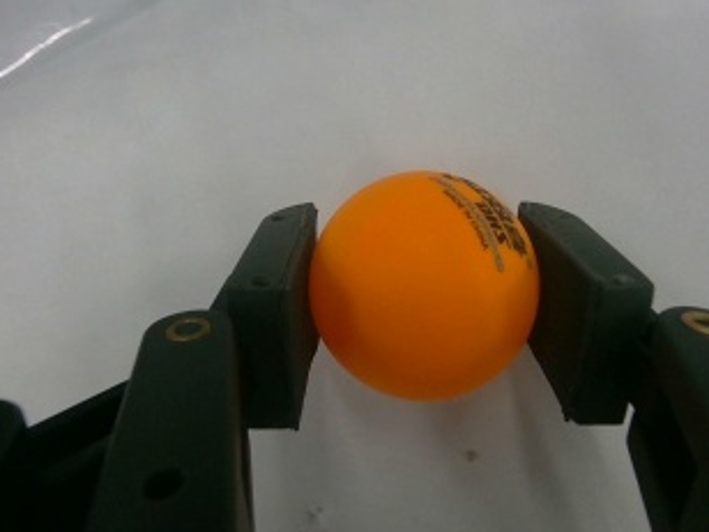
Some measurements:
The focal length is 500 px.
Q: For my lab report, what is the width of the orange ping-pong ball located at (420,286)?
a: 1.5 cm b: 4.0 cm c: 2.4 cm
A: b
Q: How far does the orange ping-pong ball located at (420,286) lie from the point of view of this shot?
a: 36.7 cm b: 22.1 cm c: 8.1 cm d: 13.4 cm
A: c
